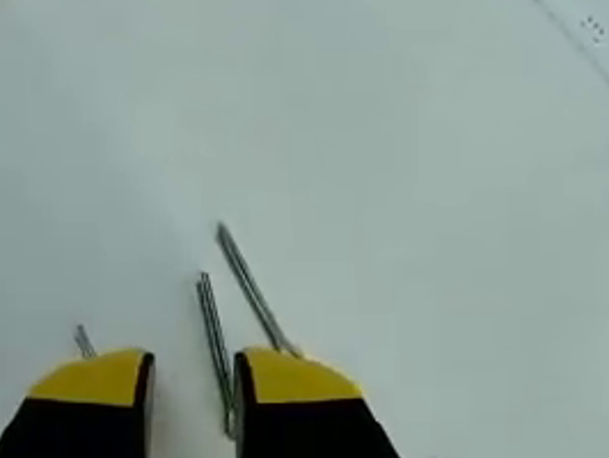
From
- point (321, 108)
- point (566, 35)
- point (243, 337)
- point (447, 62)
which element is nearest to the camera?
point (243, 337)

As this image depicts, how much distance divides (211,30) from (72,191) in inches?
3.52

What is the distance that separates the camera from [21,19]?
0.540 ft

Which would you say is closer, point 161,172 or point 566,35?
point 161,172

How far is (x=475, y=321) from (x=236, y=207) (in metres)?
0.096

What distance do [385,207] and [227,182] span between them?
0.058 metres

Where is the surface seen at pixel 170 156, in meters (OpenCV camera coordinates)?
(-0.046, -0.025, 0.161)

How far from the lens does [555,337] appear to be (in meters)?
0.176

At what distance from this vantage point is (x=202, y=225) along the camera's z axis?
155 millimetres

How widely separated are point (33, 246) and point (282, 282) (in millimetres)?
81

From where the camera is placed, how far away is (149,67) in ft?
0.563

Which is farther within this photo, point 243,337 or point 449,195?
point 449,195

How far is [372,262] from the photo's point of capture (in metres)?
0.167

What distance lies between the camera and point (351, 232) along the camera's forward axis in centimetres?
16.8

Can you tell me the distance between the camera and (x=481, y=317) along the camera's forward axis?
0.559 ft

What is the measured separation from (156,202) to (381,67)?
0.368ft

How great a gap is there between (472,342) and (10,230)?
0.536ft

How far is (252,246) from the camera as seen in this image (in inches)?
6.19

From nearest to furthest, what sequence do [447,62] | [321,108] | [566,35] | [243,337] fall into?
[243,337] → [321,108] → [447,62] → [566,35]

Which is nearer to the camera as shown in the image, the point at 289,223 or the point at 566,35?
the point at 289,223

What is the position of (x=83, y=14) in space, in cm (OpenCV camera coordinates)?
(-9.0, -8.9, 17.3)

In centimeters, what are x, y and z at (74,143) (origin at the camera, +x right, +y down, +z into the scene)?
(-7.9, -2.9, 15.3)

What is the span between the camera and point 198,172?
0.529ft
